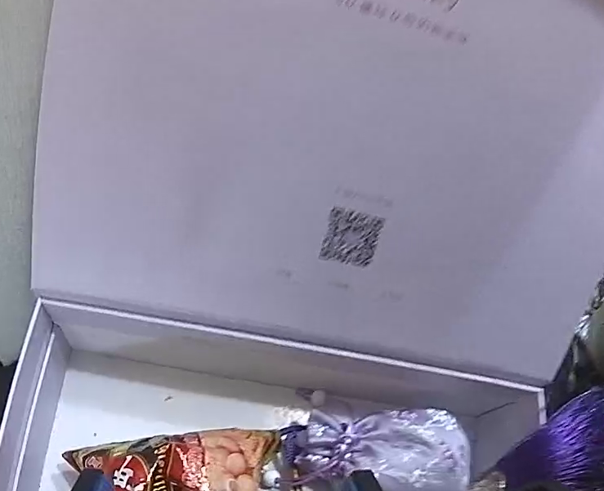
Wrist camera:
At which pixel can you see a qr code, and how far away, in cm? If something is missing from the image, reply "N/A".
(351, 235), 16.8 cm
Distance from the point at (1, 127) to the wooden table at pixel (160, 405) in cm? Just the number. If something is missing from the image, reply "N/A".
N/A
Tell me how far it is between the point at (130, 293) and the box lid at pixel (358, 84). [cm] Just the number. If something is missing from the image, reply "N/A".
10.8
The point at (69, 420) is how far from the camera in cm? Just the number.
18.3
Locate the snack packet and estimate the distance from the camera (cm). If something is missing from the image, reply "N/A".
(190, 484), 14.7 cm
